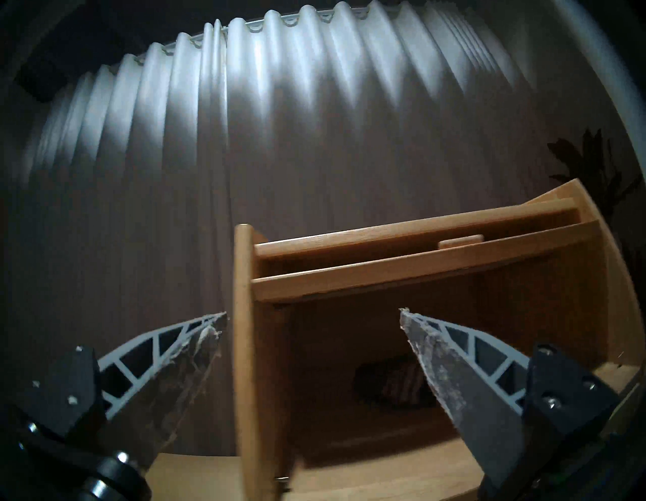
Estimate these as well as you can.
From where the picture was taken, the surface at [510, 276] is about 389 millimetres away.
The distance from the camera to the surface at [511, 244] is 200 millimetres.
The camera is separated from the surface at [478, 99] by 1310 millimetres.
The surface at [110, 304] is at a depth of 967 millimetres.
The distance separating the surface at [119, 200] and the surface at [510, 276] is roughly 1545 millimetres.
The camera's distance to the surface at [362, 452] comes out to 199 millimetres.
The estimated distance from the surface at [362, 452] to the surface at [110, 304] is 1242 millimetres.
